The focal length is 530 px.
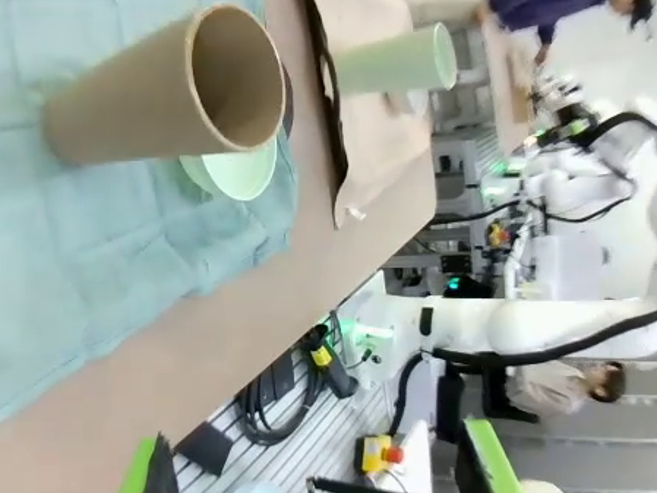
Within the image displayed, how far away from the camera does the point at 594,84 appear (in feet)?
14.006

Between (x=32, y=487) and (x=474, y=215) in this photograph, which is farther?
(x=474, y=215)

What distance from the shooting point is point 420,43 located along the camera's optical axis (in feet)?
2.254

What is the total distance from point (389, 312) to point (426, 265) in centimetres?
161.3

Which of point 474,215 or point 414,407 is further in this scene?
point 474,215

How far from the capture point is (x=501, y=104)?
215.2 cm

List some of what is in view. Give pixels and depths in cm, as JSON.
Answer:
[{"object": "tan cup", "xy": [170, 85], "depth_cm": 25.5}]

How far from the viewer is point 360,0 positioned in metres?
0.815

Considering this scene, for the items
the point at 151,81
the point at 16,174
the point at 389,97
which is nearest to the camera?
the point at 151,81

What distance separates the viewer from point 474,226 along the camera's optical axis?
8.022 feet

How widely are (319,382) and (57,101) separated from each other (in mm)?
757

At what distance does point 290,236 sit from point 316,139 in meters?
0.145

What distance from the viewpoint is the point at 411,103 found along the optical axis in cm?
88.8

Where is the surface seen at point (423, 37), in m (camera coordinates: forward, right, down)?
(0.684, 0.133, -0.286)

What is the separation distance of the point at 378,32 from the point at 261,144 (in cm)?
66.9

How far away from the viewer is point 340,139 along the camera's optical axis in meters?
0.718

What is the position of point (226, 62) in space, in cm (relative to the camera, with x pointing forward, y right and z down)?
(32.6, -6.5, -12.0)

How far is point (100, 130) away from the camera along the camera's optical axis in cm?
30.1
